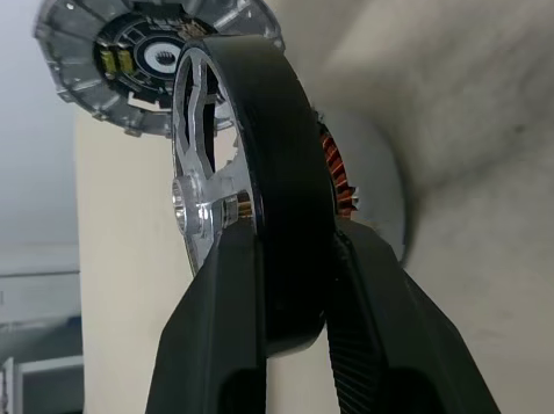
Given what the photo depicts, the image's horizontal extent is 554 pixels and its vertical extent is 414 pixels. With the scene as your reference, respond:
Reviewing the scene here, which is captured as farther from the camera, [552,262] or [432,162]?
[432,162]

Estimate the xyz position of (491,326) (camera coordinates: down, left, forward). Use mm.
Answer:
(36, -65, 146)

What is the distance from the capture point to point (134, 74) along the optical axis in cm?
17.8

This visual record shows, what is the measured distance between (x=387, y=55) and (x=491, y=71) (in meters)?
0.05

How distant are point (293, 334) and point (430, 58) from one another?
0.12m

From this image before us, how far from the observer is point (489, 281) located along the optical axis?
0.14m

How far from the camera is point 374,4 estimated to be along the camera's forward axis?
0.607ft

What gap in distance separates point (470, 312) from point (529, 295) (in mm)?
19

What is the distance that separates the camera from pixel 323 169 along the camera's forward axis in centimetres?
8.4

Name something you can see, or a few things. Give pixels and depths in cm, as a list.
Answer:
- housing (374, 191): 15.8 cm
- rotor (258, 180): 8.0 cm

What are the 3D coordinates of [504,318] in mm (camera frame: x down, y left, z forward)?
(33, -67, 142)

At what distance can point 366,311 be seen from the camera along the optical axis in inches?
2.69

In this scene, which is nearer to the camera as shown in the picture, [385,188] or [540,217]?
[540,217]

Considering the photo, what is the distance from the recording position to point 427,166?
0.16 metres

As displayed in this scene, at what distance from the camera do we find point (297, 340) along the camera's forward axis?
0.288 feet

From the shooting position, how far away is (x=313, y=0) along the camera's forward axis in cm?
21.6

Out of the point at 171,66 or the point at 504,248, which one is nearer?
the point at 504,248

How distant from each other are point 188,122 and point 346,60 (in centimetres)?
8.0
